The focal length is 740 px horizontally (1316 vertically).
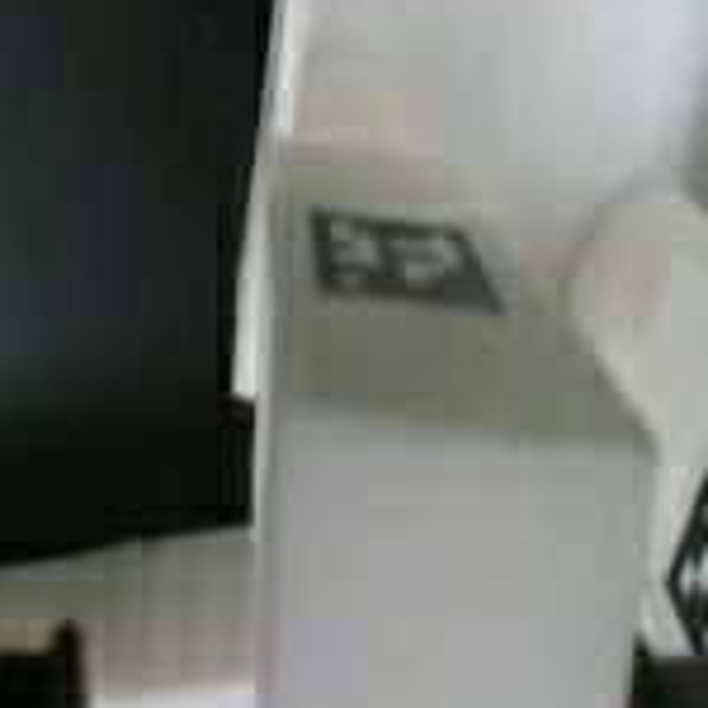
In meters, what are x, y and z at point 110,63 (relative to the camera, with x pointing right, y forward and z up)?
(-0.048, 0.142, 0.032)

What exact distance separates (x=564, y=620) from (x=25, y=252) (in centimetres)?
12.4

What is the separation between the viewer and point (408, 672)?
0.204 ft

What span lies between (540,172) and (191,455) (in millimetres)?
83

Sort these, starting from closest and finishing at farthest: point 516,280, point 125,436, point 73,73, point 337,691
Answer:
point 337,691, point 516,280, point 73,73, point 125,436

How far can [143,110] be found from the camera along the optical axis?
0.145 metres

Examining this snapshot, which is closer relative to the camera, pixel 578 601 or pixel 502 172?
pixel 578 601

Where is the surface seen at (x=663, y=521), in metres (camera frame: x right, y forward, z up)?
(0.049, 0.125, -0.015)

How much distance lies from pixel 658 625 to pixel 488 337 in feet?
0.216

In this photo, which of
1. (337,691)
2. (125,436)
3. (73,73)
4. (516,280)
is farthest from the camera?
(125,436)

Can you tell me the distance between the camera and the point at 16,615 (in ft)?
0.519

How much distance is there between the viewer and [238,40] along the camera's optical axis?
0.143 meters

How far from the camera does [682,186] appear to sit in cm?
16.1

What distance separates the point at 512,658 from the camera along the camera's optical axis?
6.3cm

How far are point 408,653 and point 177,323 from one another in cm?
10.6

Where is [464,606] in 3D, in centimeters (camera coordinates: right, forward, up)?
(0.9, 6.1, -1.1)

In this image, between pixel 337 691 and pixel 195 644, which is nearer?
pixel 337 691

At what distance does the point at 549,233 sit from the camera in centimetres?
16.0

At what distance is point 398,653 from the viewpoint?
0.203 ft

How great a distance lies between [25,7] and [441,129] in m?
0.082

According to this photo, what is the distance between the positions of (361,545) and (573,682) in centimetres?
2.0

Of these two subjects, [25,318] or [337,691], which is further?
[25,318]

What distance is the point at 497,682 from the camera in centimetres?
6.3
